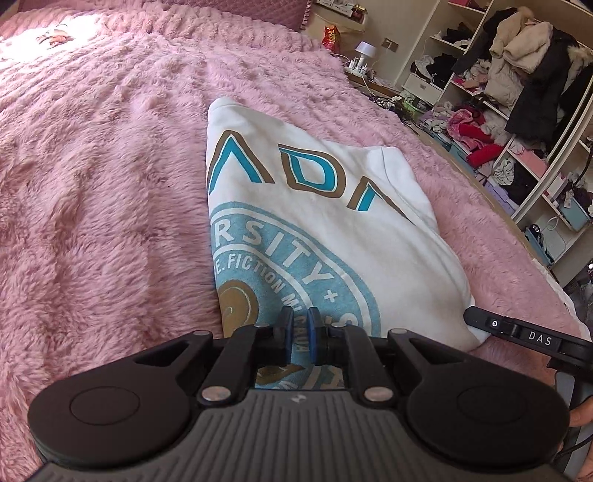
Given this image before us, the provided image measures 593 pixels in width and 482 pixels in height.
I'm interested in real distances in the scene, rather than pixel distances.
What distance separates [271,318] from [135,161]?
185 mm

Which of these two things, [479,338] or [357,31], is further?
[357,31]

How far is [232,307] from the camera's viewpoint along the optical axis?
15.1 cm

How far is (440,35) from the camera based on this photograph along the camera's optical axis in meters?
1.770

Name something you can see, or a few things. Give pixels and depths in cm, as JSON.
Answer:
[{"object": "folded white T-shirt", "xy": [334, 208], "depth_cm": 23.7}]

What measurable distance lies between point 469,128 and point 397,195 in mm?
2041

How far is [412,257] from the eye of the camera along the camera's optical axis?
218 millimetres

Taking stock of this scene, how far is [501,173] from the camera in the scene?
153.9 cm

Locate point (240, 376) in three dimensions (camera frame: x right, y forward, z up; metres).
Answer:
(-0.015, 0.067, -0.035)

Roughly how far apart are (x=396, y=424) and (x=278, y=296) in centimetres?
11.7

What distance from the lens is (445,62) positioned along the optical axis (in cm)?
186.6

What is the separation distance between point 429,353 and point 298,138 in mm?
285

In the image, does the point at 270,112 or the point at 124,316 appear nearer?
the point at 124,316

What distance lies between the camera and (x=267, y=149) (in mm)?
266

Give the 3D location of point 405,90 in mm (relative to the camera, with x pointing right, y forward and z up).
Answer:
(1042, 2201, 1503)

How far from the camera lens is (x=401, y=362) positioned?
0.254 ft

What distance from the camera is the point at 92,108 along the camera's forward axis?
264mm

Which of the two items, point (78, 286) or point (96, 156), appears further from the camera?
point (96, 156)
